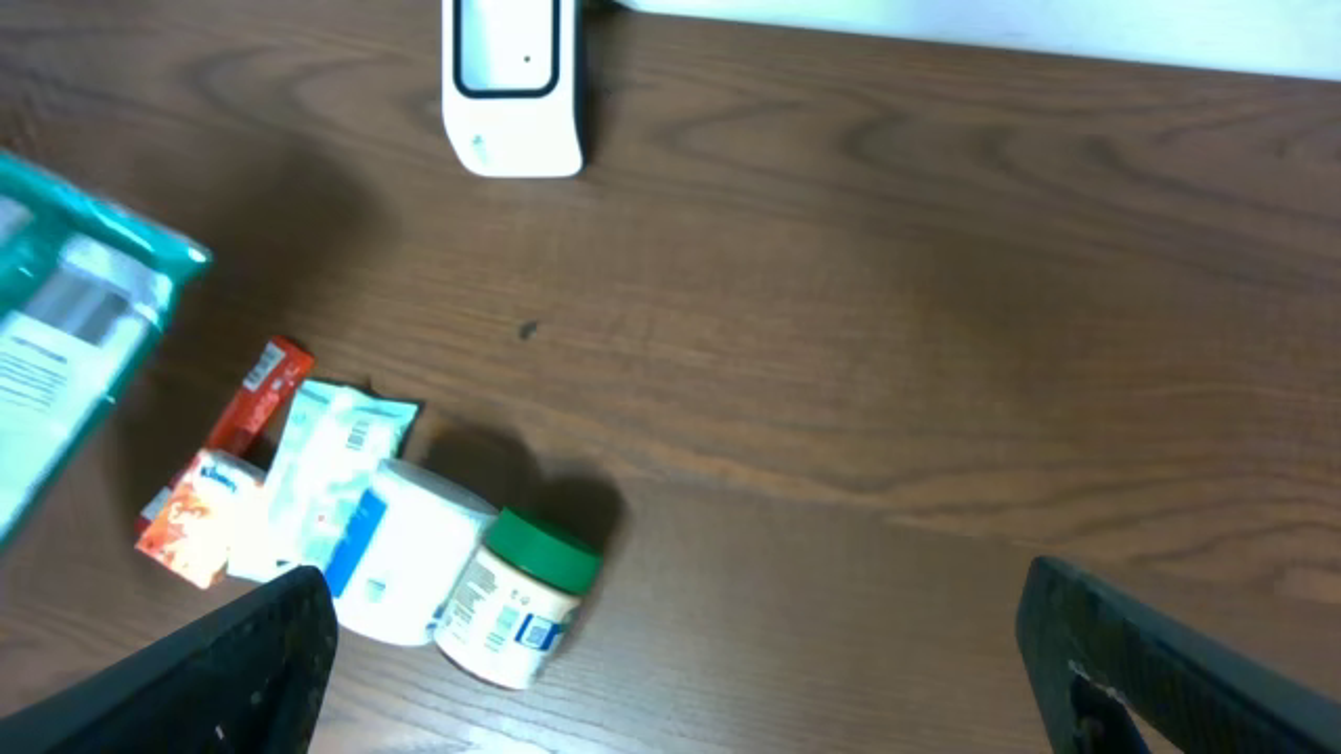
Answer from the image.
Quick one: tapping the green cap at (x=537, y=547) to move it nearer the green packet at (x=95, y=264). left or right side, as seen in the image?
right
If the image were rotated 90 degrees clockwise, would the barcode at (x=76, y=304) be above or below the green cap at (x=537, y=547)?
above
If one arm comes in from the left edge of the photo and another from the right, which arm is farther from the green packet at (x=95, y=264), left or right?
right
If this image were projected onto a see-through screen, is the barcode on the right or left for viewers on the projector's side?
left
